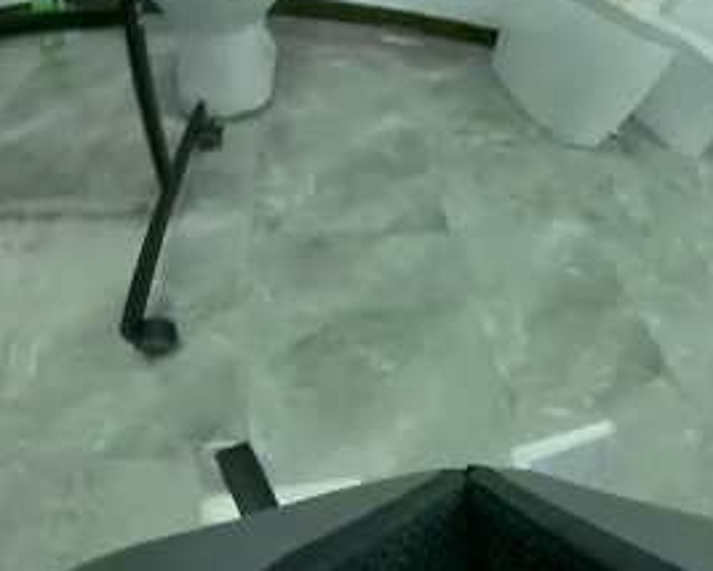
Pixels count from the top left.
The camera depth at the nozzle at 241,473 is 49.7 centimeters.
The z-distance from the camera to point 570,401 is 61.9 centimeters.
As for point 527,36 and point 503,188, the farther away is point 527,36.
Out of point 636,404 and point 449,105, closest to the camera is point 636,404.
The vector from point 503,188 to the nozzle at 241,473 has a length of 84.3 centimeters.
A string stretched from point 636,404 to point 449,105 would measure 101.4 centimeters.
Point 169,457 lies at roughly 53.8 centimeters from the camera.
In camera coordinates, point 460,438 has a depth of 57.6 centimeters.
